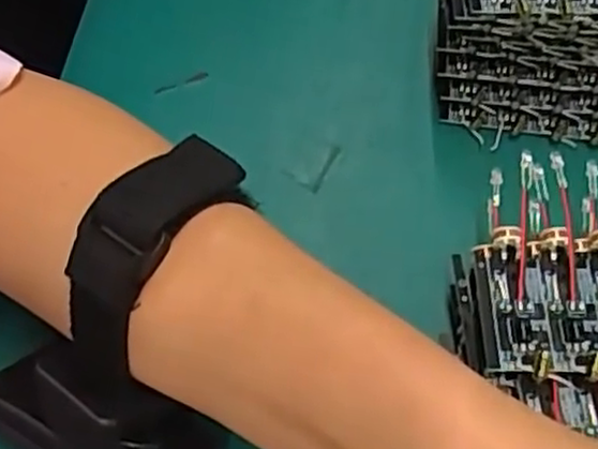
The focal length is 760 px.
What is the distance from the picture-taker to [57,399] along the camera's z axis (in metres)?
0.210

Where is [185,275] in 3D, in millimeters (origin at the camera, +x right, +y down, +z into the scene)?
(-28, 12, 186)

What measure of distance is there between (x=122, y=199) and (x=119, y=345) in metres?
0.039

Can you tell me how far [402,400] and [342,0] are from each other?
243mm

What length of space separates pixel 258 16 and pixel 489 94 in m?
0.115

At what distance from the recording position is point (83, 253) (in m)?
0.199

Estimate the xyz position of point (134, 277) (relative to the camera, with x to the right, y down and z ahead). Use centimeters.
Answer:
(-4.1, 1.3, 19.2)

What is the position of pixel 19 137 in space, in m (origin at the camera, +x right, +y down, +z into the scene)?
(-0.084, -0.027, 0.225)

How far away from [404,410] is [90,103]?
5.50 inches

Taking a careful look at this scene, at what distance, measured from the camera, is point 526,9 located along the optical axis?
260 millimetres

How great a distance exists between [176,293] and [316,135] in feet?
0.457

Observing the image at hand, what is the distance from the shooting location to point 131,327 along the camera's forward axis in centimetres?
19.6

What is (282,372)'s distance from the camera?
169mm

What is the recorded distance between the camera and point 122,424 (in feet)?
0.662

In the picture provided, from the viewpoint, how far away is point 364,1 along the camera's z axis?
0.352 m

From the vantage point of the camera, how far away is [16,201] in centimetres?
22.7

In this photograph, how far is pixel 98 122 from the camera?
0.758ft

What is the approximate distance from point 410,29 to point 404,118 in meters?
0.049
